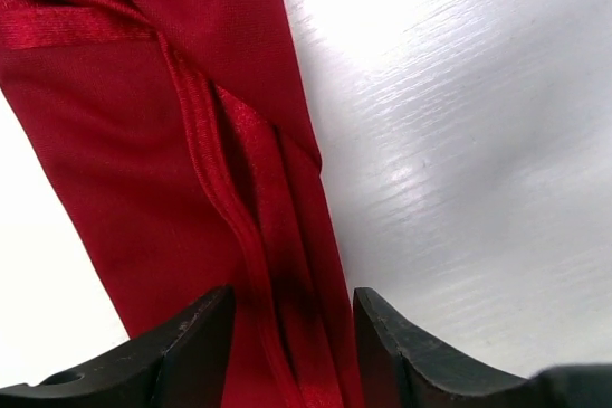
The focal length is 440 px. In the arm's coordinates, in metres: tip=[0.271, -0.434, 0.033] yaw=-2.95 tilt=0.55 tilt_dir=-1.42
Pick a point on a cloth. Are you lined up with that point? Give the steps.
Cloth: at (153, 91)
Where the gripper would land: (292, 285)
Error right in the picture ≈ -0.041 m
Error up in the picture ≈ 0.067 m
Picture right, in the arm's axes = (cos(yaw), sin(yaw)) = (cos(-2.95), sin(-2.95)) = (-0.982, -0.190)
Picture up, in the arm's axes = (-sin(yaw), cos(yaw)) = (0.190, -0.982)
Move = error right · picture right + error up · picture up = -0.041 · (-0.982, -0.190) + 0.067 · (0.190, -0.982) = (0.053, -0.058) m
Target = tip + move = (0.271, -0.434) + (0.053, -0.058) = (0.324, -0.492) m
Length of the move = √(0.053² + (-0.058)²) = 0.079 m
Lined up (within 0.02 m)? 0.079 ≥ 0.02, so no
